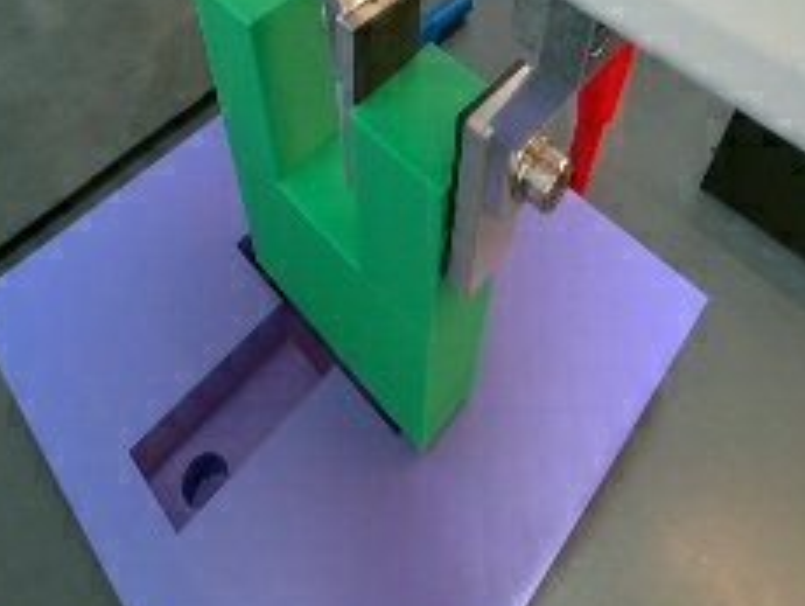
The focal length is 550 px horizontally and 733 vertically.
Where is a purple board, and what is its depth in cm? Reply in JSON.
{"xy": [344, 597], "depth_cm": 18.2}
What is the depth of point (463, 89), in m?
0.138
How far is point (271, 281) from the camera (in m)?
0.248
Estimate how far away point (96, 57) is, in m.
0.337
